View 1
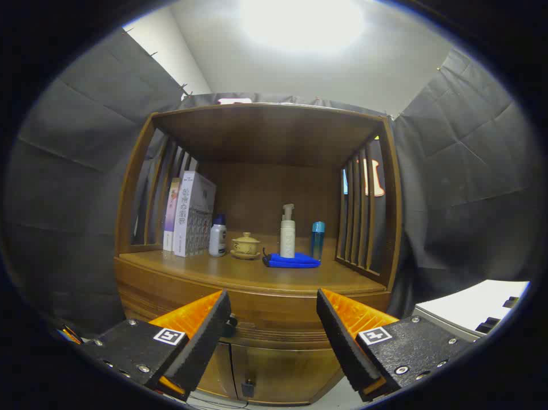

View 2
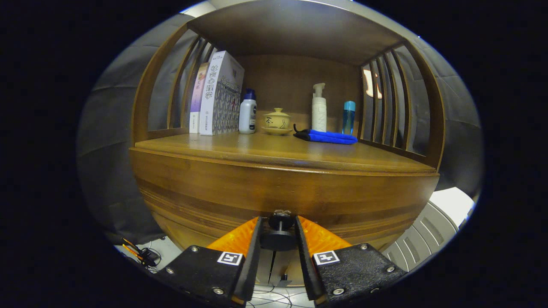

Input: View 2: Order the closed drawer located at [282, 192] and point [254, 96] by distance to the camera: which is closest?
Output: the closed drawer located at [282, 192]
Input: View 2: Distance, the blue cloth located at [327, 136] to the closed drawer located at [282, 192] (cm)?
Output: 22.9 cm
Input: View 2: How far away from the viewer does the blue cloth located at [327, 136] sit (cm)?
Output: 31.1 cm
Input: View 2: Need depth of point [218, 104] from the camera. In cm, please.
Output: 28.2 cm
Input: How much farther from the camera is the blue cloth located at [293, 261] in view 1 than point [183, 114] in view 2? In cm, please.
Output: 16.6 cm
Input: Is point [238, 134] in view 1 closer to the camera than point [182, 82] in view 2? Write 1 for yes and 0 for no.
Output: 0
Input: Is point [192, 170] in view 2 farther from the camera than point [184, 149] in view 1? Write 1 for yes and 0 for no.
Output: 0
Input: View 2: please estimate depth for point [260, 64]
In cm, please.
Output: 40.6 cm
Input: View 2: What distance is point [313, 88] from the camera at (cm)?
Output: 42.9 cm
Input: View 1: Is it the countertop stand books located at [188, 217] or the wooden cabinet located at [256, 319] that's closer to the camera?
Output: the wooden cabinet
